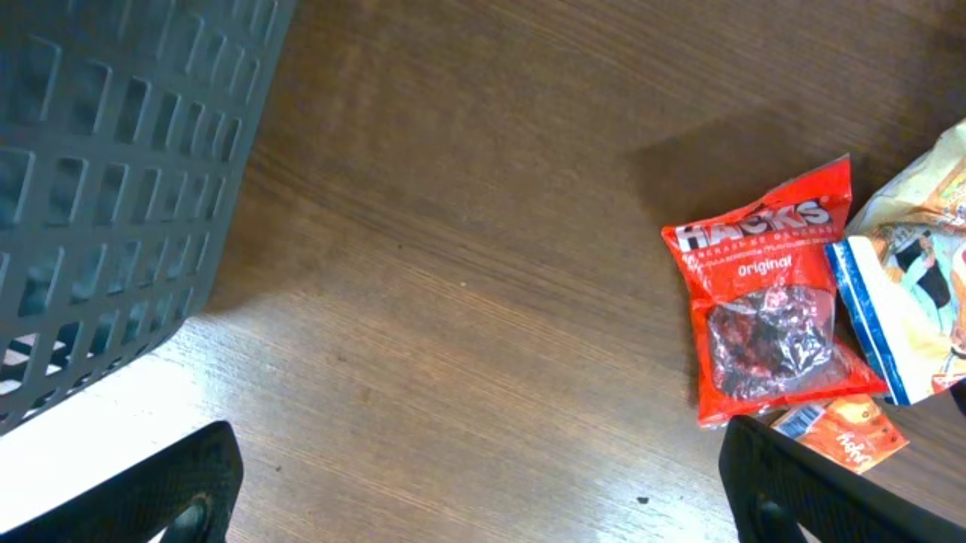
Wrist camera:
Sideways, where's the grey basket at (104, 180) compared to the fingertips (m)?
Left 0.160 m.

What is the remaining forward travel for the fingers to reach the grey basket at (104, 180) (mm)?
130 mm.

